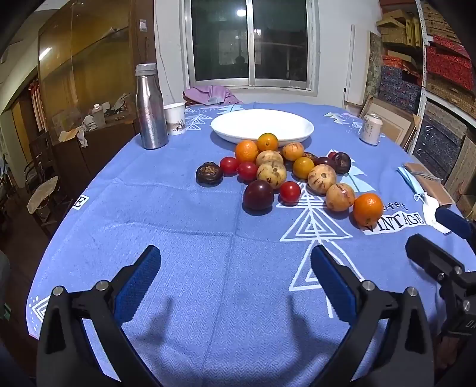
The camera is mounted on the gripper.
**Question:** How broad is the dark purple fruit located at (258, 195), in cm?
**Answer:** 3.8 centimeters

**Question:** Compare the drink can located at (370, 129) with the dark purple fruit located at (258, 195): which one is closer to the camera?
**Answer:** the dark purple fruit

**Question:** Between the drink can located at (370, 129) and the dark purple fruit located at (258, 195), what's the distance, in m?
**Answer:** 0.449 meters

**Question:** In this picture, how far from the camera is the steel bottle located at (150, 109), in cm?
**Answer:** 35.6 centimeters

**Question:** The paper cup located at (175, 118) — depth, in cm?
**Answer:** 44.7 centimeters

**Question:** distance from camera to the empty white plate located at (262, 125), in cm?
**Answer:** 48.5 centimeters

